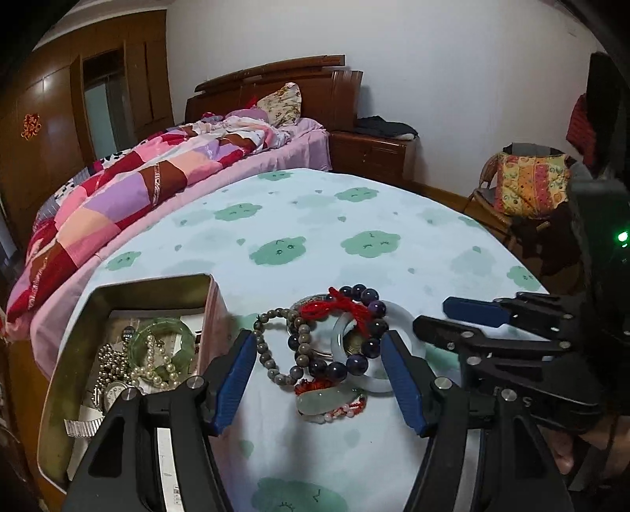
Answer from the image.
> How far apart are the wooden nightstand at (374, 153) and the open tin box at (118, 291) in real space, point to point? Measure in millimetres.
approx 1497 mm
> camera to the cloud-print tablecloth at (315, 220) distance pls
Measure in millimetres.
The cloud-print tablecloth at (315, 220) sits about 310 mm away.
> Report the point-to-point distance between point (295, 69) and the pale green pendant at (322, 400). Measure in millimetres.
That's roughly 2063 mm.
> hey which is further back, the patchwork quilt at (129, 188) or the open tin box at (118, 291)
The patchwork quilt sits farther back.
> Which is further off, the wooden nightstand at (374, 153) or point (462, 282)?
The wooden nightstand at (374, 153) is further away.
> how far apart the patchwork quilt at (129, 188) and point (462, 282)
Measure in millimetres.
Looks like 973 mm.
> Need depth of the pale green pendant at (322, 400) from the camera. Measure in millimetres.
139 mm, roughly.
